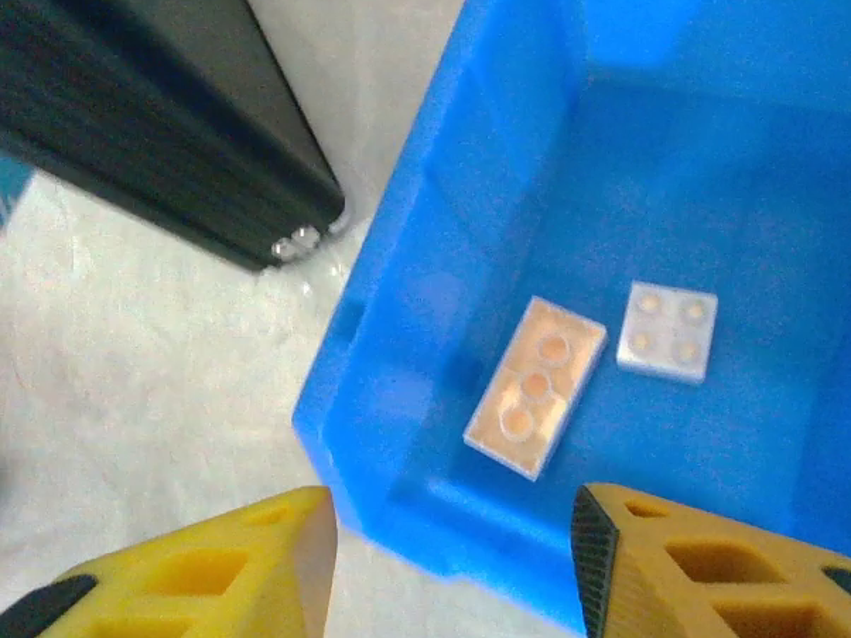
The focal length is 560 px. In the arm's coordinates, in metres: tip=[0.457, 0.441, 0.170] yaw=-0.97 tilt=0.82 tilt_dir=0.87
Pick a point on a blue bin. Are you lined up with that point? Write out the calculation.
Blue bin: at (686, 126)
Where the gripper would land, going straight down: (556, 501)
Error right in the image ≈ 0.070 m
Error up in the image ≈ 0.159 m
Image right, in the arm's axes = (cos(yaw), sin(yaw)) = (cos(-0.97), sin(-0.97)) = (0.565, -0.825)
Image up, in the arm's axes = (-sin(yaw), cos(yaw)) = (0.825, 0.565)
Move = error right × image right + error up × image up = 0.070 × (0.565, -0.825) + 0.159 × (0.825, 0.565) = (0.171, 0.032) m
Goal = tip + move = (0.457, 0.441) + (0.171, 0.032) = (0.628, 0.473) m
Length of the move = √(0.171² + 0.032²) = 0.174 m
Lined up (within 0.02 m)? 0.174 ≥ 0.02, so no
